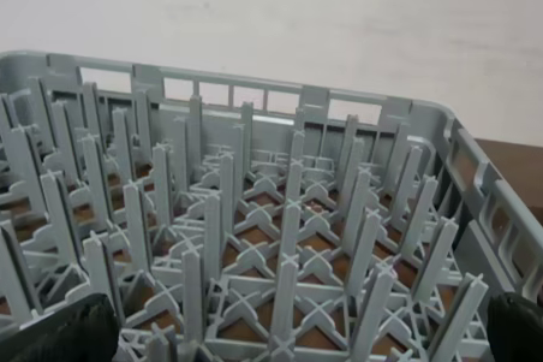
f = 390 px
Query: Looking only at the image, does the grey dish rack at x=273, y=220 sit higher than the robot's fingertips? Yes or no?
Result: yes
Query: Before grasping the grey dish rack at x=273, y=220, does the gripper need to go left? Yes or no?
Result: yes
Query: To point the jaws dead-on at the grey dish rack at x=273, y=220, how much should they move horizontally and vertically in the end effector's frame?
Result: left: 2.4cm, down: 12.9cm
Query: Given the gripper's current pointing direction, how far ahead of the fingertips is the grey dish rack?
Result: roughly 24.7cm
